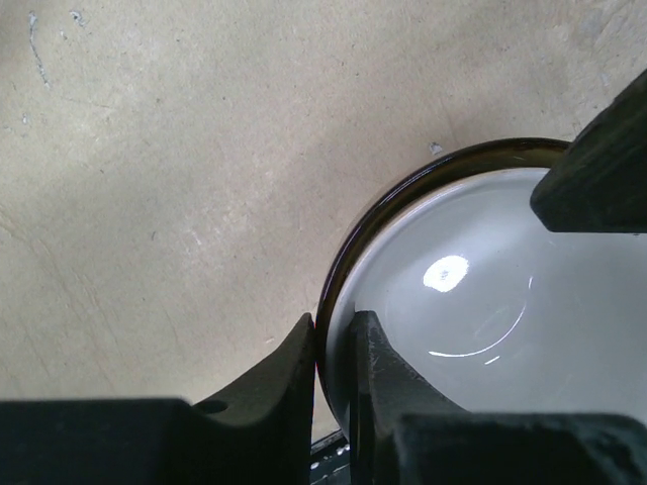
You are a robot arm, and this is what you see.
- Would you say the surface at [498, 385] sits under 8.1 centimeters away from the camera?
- no
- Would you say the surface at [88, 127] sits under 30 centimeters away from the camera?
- yes
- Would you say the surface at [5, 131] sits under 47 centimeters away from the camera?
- yes
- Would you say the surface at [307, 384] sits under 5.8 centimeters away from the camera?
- no
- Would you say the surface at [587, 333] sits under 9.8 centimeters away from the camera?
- no
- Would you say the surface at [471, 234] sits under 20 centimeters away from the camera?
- yes
